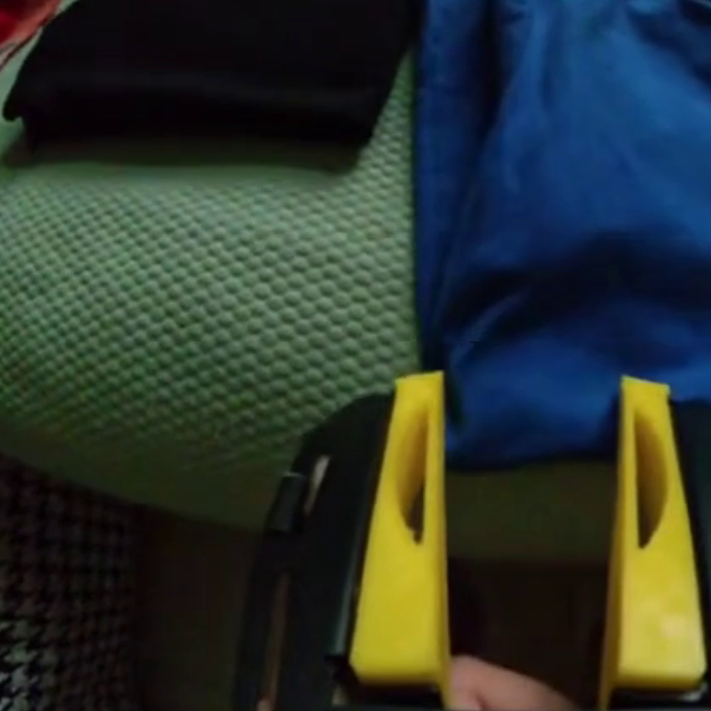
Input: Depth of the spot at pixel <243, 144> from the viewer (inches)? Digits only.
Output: 11.5
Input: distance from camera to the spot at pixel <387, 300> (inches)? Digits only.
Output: 9.7
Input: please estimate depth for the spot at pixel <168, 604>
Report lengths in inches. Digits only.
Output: 28.9
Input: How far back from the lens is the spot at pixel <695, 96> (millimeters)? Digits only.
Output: 246
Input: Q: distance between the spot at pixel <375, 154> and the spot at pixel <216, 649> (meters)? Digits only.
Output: 0.774
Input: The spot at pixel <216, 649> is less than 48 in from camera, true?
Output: Yes.
